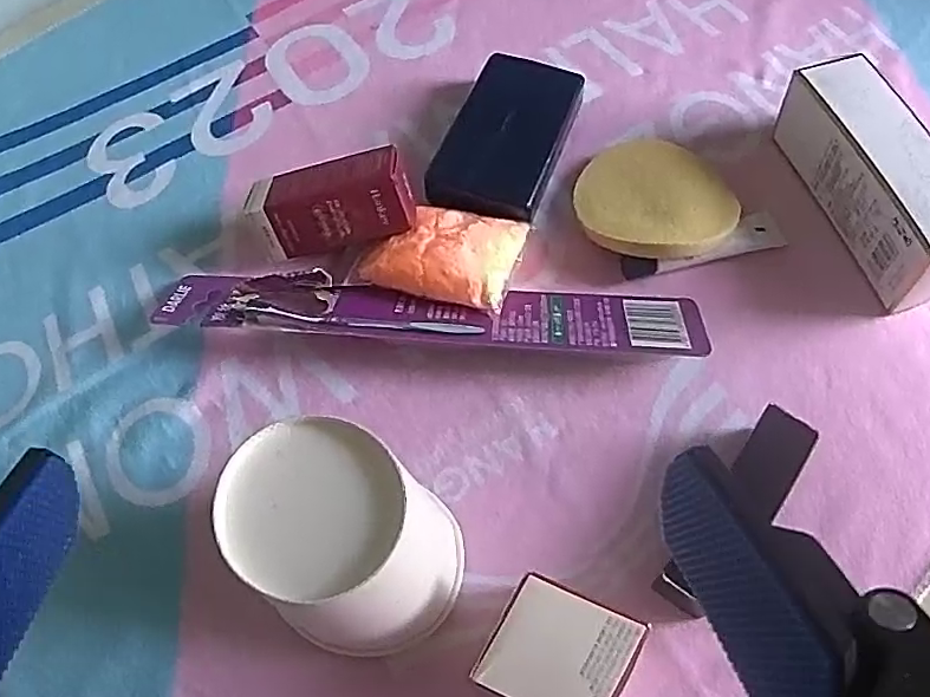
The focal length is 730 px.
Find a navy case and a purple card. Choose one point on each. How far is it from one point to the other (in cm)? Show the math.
Navy case: at (495, 160), depth ≈ 31.9 cm
Purple card: at (292, 304), depth ≈ 30.0 cm
Gap across the image ≈ 10.8 cm
Depth gap = 31.9 − 30.0 = 1.9 cm
Straight-line distance = √(gap across the image² + depth gap²) = √(10.8² + 1.9²) = 11.0 cm
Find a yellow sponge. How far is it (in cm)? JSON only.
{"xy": [646, 197], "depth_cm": 30.3}
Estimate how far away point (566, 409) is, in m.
0.271
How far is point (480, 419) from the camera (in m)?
0.276
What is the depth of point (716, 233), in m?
0.281
